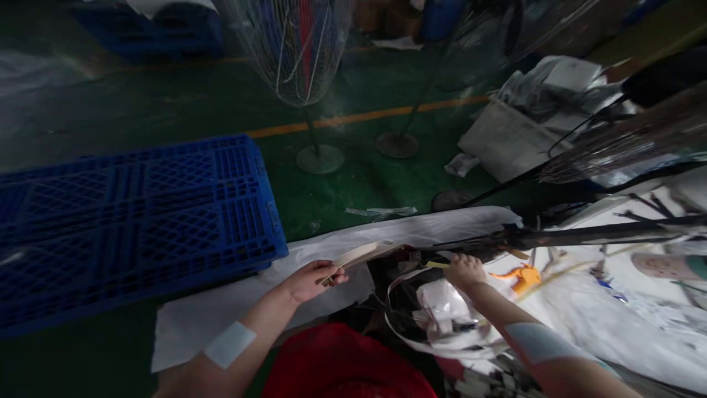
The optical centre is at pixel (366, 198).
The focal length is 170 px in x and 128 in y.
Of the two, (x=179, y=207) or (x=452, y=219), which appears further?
(x=452, y=219)

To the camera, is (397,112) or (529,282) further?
(397,112)

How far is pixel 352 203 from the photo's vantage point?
1336 mm

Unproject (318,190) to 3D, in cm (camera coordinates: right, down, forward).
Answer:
(-37.6, -8.8, 136.5)

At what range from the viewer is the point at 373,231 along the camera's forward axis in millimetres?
1092

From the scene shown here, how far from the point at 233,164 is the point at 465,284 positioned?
119.9 centimetres

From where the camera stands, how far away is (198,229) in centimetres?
79.1

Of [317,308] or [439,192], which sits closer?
[317,308]

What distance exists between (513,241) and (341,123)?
1699mm

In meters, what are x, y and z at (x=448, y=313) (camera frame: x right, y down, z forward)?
(0.213, 0.392, 0.447)

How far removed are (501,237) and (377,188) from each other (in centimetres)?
95.3

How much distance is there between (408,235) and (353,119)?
4.769 feet

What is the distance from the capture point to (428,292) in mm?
464

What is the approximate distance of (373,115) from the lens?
158.1 centimetres

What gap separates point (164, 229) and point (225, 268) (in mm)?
386

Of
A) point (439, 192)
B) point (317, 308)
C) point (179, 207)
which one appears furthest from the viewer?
point (439, 192)

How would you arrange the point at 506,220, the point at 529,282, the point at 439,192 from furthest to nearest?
1. the point at 439,192
2. the point at 506,220
3. the point at 529,282

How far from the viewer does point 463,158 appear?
1.534m

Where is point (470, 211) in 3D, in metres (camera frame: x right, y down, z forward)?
(0.730, 0.112, 1.207)

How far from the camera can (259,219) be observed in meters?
0.826

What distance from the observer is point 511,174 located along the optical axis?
1.294 metres

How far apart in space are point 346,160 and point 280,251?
3.493 feet

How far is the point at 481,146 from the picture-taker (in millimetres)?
1418
